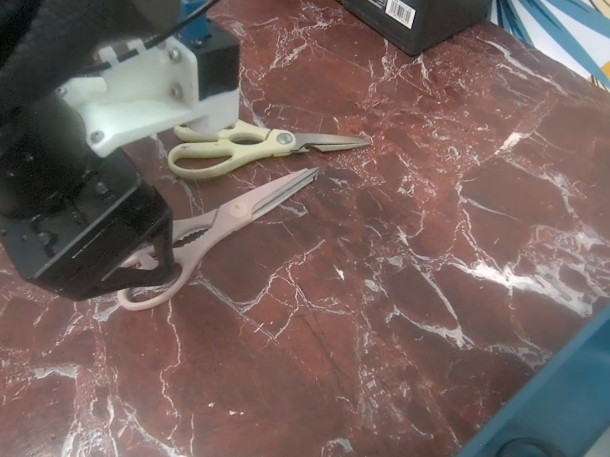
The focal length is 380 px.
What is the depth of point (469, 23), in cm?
48.3
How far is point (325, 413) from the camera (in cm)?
25.6
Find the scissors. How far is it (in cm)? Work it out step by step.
Location: (242, 142)
Edge pixels: (168, 154), (358, 137)
Apparent span = √((358 - 168)² + (154 - 137)²) = 191 px
Actual span ≈ 18.5 cm
Depth = focal length × actual span / apparent span = 380 × 18.5 / 191 = 36.8 cm
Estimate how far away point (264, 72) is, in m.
0.433
